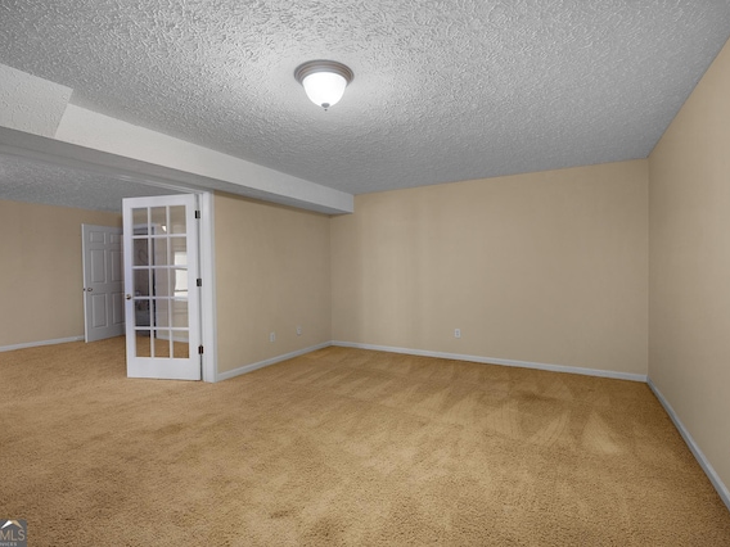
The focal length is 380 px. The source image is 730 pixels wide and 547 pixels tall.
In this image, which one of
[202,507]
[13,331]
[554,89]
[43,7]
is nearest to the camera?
[43,7]

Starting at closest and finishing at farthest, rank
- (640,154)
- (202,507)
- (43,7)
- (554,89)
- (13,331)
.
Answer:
(43,7) < (202,507) < (554,89) < (640,154) < (13,331)

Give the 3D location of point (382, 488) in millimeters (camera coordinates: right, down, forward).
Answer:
(96, 1226, 2140)

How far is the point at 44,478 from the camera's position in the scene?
2.23 meters

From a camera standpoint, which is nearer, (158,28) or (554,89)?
(158,28)

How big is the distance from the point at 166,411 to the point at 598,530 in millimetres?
3238

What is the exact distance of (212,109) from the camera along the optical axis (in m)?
2.64

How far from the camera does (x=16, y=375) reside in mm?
4408

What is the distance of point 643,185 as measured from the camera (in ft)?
13.4

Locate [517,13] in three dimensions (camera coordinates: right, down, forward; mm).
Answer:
(683, -1170, 1705)

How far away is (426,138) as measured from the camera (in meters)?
3.32

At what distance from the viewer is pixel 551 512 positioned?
1.94 meters

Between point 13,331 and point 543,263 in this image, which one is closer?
point 543,263

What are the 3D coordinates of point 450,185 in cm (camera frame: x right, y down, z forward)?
(116, -120, 514)

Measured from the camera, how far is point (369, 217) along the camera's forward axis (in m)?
5.75

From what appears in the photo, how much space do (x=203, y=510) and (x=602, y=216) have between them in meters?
4.62

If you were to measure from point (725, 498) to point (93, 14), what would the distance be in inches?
152

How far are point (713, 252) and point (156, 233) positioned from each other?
492cm

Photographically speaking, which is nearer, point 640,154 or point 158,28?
point 158,28

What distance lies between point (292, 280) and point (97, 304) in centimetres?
405

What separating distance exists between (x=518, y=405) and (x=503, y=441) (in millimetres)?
826

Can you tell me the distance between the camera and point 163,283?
170 inches

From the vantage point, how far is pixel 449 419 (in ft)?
10.3
